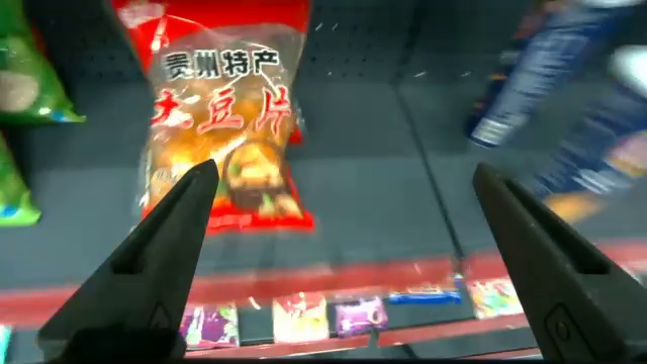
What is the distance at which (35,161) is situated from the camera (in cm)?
38.5

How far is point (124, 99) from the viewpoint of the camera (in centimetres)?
45.0

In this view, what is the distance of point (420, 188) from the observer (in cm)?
40.8

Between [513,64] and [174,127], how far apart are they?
1.226ft

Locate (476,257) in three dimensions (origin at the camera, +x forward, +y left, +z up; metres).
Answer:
(0.362, -0.168, -0.074)

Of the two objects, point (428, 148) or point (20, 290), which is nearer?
point (20, 290)

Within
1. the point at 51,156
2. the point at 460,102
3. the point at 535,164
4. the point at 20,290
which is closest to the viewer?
the point at 20,290

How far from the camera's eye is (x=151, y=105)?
44.8 centimetres

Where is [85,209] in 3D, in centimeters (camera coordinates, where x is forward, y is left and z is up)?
(35.4, 25.5, -2.2)

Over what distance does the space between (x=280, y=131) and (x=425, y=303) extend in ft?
1.873

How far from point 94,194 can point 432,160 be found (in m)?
0.405

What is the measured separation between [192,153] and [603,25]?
0.410 metres

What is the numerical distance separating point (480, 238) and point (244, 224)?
263 mm

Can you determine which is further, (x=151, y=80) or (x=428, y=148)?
(x=428, y=148)

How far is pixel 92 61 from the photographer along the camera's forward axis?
1.443 feet

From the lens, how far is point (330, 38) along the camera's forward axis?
1.497 feet

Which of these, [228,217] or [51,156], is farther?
[51,156]

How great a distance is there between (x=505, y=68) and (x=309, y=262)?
1.035ft

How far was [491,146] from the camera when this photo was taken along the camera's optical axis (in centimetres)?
44.8

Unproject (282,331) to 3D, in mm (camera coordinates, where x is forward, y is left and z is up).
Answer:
(676, 82, -289)

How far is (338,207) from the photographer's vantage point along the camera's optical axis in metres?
0.381

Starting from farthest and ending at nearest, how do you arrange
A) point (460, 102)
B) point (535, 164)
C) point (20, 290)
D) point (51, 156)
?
1. point (460, 102)
2. point (535, 164)
3. point (51, 156)
4. point (20, 290)

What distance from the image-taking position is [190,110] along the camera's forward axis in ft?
1.082
